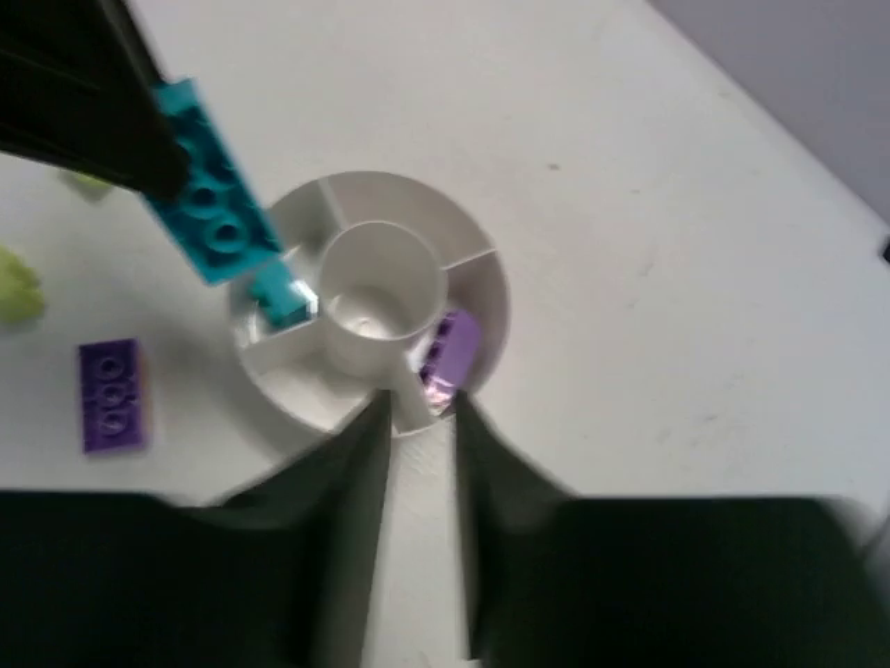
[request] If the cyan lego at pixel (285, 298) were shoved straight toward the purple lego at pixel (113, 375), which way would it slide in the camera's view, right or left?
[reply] left
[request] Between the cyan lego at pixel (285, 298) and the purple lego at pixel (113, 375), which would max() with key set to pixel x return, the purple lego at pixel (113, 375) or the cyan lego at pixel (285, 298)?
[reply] the cyan lego
